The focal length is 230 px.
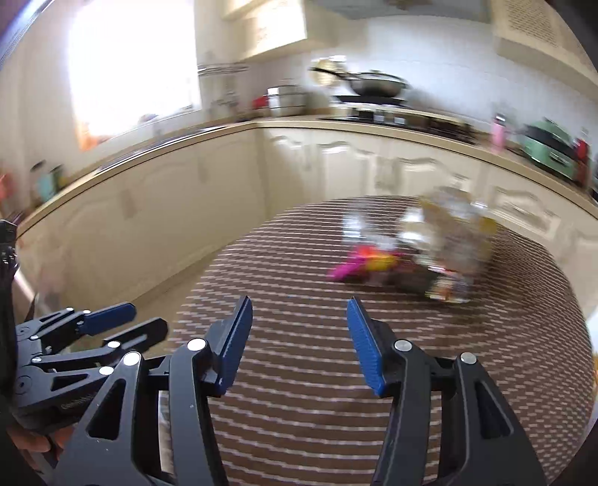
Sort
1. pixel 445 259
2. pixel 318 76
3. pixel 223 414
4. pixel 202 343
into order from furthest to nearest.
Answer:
1. pixel 318 76
2. pixel 445 259
3. pixel 223 414
4. pixel 202 343

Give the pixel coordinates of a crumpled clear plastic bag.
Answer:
(448, 228)

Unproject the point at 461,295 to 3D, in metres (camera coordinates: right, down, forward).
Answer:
(0.179, 0.057, 0.202)

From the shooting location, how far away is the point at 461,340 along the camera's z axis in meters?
0.160

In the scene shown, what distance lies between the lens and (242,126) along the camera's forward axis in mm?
1189

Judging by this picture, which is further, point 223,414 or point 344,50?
point 344,50

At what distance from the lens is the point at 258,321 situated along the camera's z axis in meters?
0.210

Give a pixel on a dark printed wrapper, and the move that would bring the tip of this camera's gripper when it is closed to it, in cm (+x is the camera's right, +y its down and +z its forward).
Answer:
(426,282), offset (13.8, 0.6, 9.2)

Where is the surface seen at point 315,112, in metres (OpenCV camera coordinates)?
(0.132, -1.002, 1.565)

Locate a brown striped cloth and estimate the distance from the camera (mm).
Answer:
[299, 411], 134 mm

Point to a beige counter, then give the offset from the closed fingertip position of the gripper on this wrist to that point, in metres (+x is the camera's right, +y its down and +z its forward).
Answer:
(373, 130), offset (0.300, -0.485, 0.673)

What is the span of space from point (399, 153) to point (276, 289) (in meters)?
0.787

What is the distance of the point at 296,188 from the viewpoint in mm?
1306

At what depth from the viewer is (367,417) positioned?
0.124 m

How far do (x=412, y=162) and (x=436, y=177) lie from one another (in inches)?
4.34

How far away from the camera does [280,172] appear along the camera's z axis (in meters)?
1.336

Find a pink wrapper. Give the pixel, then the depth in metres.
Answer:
(345, 268), 0.245 metres

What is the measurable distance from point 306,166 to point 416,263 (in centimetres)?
101.9

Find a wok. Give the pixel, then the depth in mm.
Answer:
(375, 85), 875 mm

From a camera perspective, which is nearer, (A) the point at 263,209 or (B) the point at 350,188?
(B) the point at 350,188

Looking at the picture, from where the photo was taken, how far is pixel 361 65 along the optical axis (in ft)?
3.708

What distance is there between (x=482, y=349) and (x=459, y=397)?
16.0 centimetres

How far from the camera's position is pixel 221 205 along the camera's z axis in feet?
4.272
